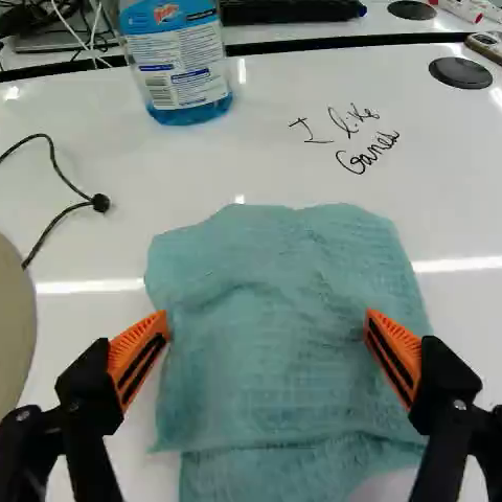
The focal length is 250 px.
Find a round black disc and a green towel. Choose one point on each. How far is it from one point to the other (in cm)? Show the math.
Round black disc: pixel (457, 72), depth: about 35.2 cm
Green towel: pixel (231, 277), depth: about 17.5 cm
Difference across the image: about 41.5 cm
Depth difference = 35.2 - 17.5 = 17.7 cm
Total distance = sqrt(difference across the image^2 + depth difference^2) = sqrt(41.5^2 + 17.7^2) = 45.1 cm
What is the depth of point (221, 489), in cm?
13.0
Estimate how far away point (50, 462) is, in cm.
10.4
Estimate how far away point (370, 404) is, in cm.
15.3
